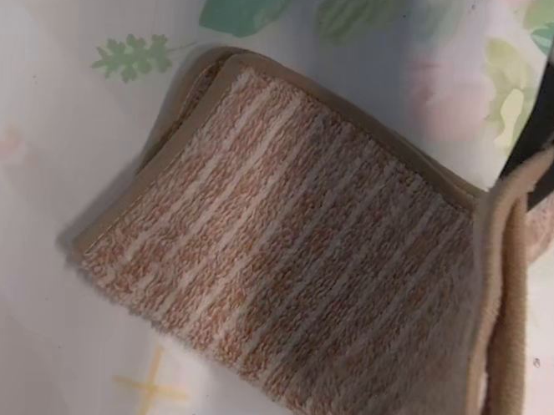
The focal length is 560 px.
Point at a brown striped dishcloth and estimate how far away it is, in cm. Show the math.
Position in the image: (292, 241)
Endpoints: (276, 400), (369, 117)
Apparent span = sqrt((369 - 276)^2 + (400 - 117)^2) = 298 px
Physical span: about 12.4 cm
Depth = focal length * physical span / apparent span = 560 * 12.4 / 298 = 23.3 cm
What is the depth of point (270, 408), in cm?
23.9
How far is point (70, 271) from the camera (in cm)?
23.8
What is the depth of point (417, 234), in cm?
25.3
